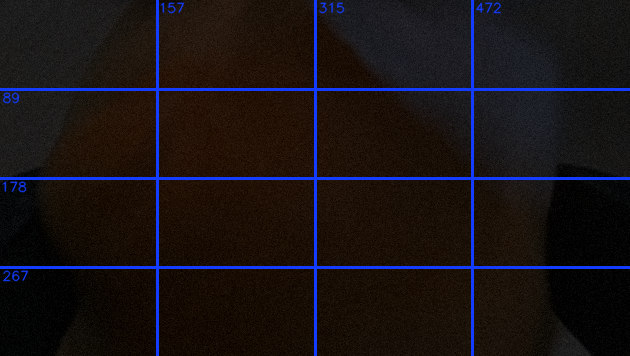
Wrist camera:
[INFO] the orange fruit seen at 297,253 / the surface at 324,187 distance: 9 mm.
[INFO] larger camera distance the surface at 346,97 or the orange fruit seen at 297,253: The surface at 346,97.
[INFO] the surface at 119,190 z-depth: 72 mm.
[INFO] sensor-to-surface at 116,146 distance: 72 mm.
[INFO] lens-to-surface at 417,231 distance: 77 mm.
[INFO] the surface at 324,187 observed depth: 74 mm.
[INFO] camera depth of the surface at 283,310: 73 mm.
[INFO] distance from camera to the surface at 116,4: 293 mm.
